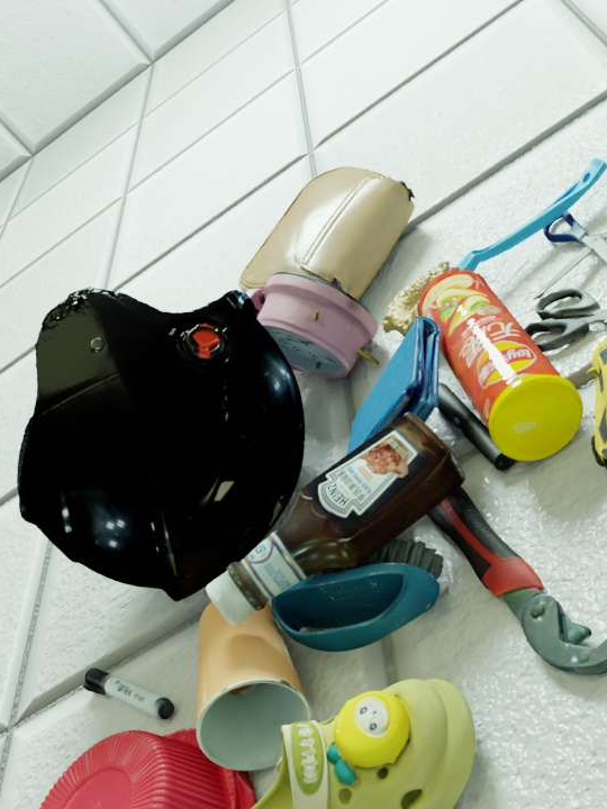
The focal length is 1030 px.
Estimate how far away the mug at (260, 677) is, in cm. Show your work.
Opposite edges: (255, 612), (255, 771)
Actual size across the line of sight ≈ 11.6 cm
Apparent size = 771 − 612 = 159 px
Depth = focal length × actual size ÷ apparent size = 1030 × 11.6 ÷ 159 = 75.1 cm
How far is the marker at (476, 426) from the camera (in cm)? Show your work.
Opposite edges: (437, 390), (511, 467)
Actual size across the line of sight ≈ 8.6 cm
Apparent size = √((511 − 437)² + (467 − 390)²) = 107 px
Depth = focal length × actual size ÷ apparent size = 1030 × 8.6 ÷ 107 = 82.8 cm
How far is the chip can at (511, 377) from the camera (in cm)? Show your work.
Opposite edges: (432, 279), (561, 450)
Actual size across the line of sight ≈ 17.3 cm
Apparent size = √((561 − 432)² + (450 − 279)²) = 214 px
Depth = focal length × actual size ÷ apparent size = 1030 × 17.3 ÷ 214 = 83.3 cm
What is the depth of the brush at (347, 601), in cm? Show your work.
Opposite edges: (280, 630), (442, 557)
Actual size across the line of sight ≈ 12.8 cm
Apparent size = √((442 − 280)² + (630 − 557)²) = 178 px
Depth = focal length × actual size ÷ apparent size = 1030 × 12.8 ÷ 178 = 74.1 cm
